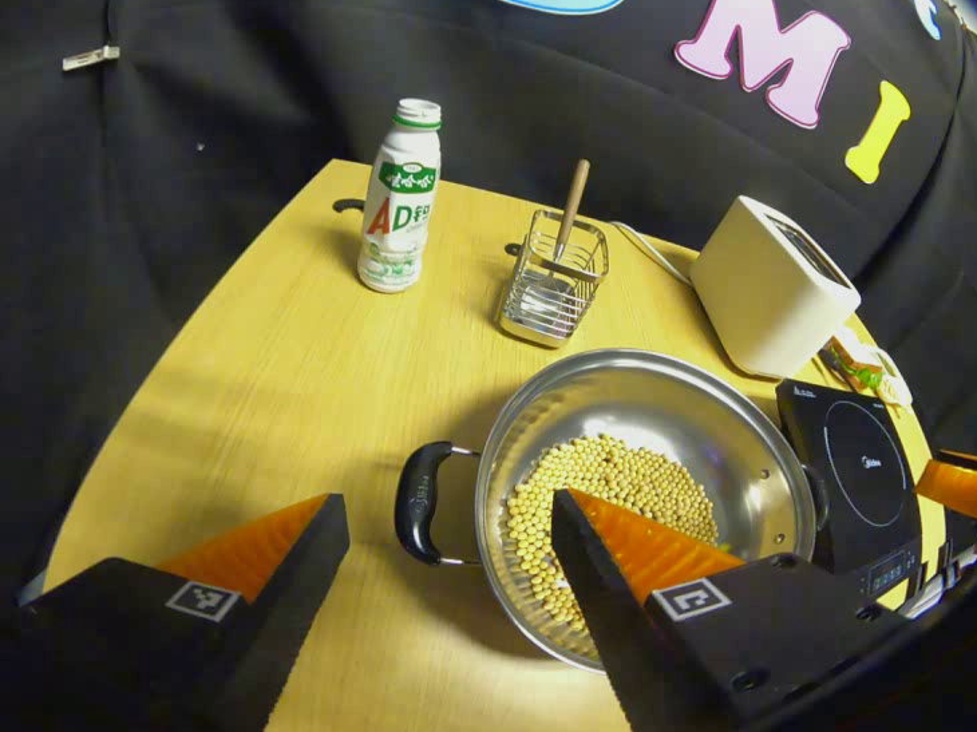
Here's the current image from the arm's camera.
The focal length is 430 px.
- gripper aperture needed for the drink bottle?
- 5.8 centimetres
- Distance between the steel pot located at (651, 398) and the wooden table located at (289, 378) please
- 28.4 centimetres
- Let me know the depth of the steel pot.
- 31.1 centimetres
